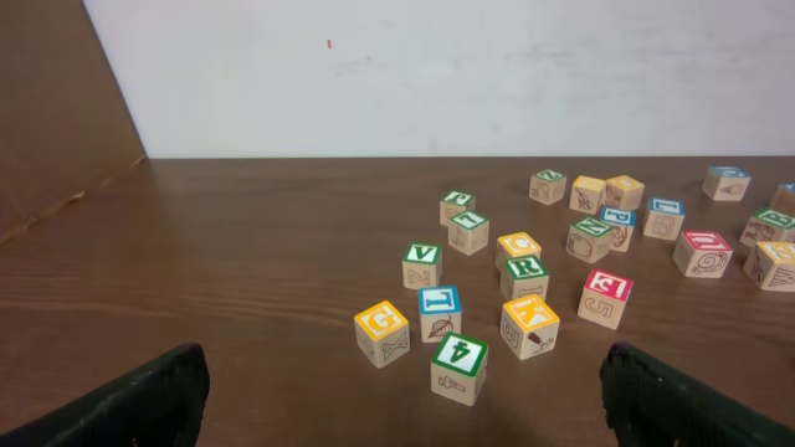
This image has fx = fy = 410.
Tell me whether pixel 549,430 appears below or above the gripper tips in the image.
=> Below
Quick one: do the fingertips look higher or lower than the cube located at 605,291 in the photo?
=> Lower
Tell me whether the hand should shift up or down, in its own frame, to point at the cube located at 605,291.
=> Down
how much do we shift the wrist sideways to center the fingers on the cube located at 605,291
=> Right by 6.1 inches
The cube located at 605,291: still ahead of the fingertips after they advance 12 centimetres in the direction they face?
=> Yes
